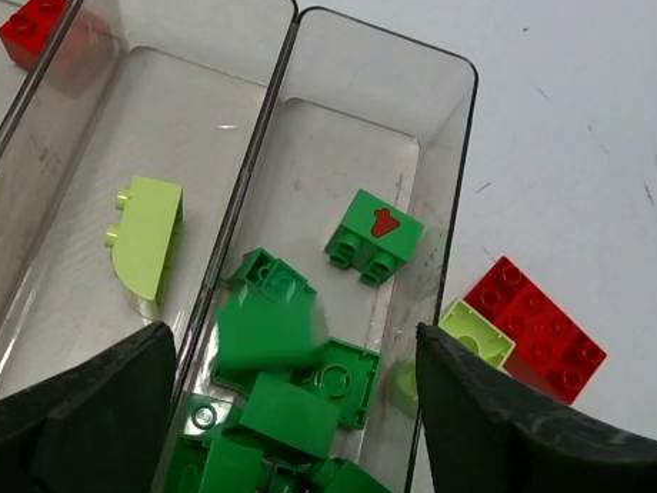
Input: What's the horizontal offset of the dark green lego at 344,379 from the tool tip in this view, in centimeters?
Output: Seen from the wrist camera, the dark green lego at 344,379 is offset from the fingertips by 1.8 cm right.
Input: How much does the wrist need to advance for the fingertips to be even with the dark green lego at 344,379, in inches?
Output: The dark green lego at 344,379 lies ahead of the gripper tips, along the gripper axis, by 1.2 in.
